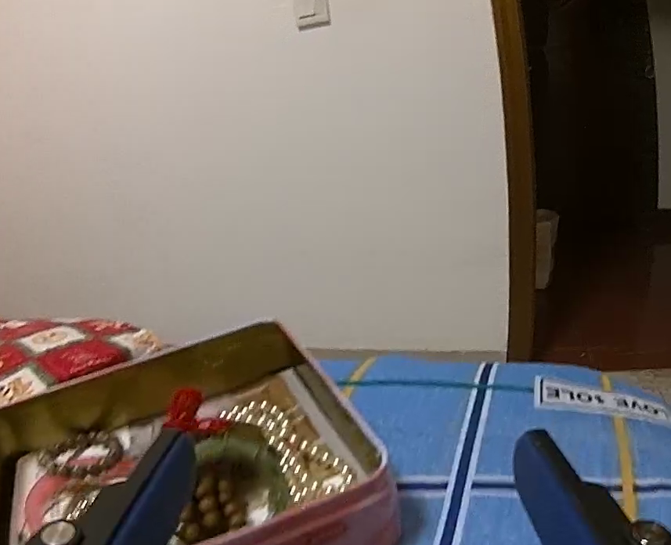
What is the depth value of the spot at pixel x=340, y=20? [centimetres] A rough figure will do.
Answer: About 108 centimetres
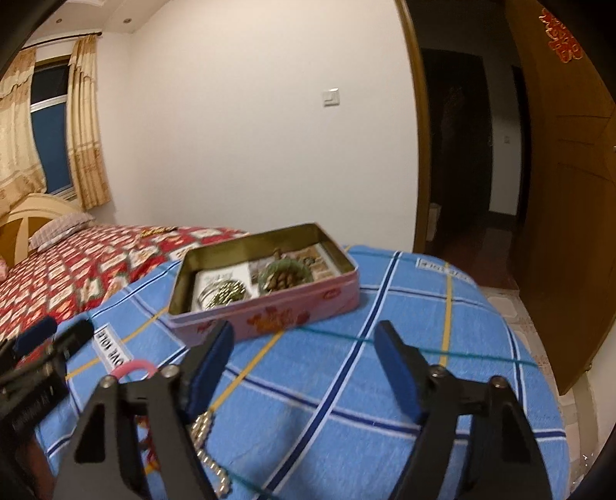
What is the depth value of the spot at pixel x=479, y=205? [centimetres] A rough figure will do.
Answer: About 214 centimetres
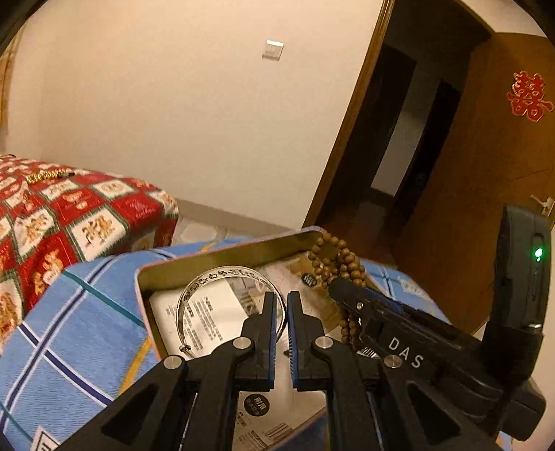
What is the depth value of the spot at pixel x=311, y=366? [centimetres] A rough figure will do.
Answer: About 7 centimetres
